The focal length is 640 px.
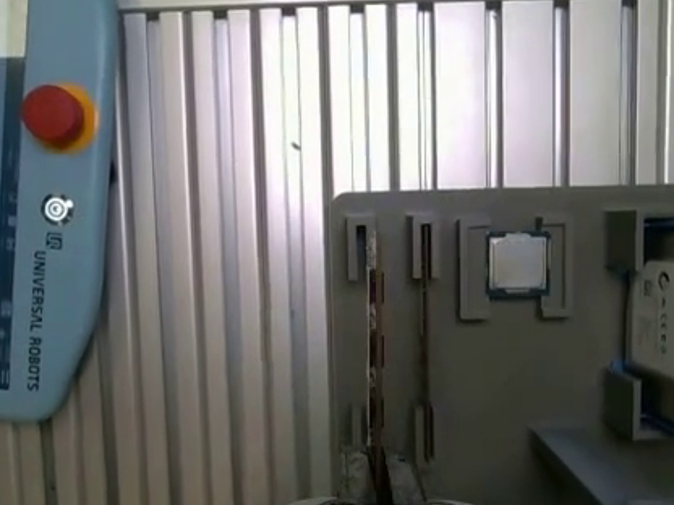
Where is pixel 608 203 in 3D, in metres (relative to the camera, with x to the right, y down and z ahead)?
(0.158, -0.028, 0.377)

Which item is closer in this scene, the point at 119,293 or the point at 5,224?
the point at 5,224

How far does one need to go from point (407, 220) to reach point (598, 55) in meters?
0.147

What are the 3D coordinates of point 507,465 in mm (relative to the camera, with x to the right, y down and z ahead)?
(104, 130, 382)

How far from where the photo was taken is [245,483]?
38.9 centimetres

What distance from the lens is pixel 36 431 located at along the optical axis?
388 millimetres

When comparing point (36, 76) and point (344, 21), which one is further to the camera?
point (344, 21)

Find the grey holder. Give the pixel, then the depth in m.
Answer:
(504, 381), 0.380 m

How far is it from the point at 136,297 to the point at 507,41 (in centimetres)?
26.7

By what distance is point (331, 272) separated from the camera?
1.249 ft

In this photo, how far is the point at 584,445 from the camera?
0.351 meters

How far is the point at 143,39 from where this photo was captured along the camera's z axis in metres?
0.381

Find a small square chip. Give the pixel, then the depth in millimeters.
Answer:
(517,264), 367 millimeters

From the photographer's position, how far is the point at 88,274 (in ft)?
1.159

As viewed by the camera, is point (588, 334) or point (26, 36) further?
point (588, 334)

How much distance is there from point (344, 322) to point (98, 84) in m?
0.191

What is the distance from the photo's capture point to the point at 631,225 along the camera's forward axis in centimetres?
34.5

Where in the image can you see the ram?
(376, 381)

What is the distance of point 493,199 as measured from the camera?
37.6 centimetres

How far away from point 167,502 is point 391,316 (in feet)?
0.596
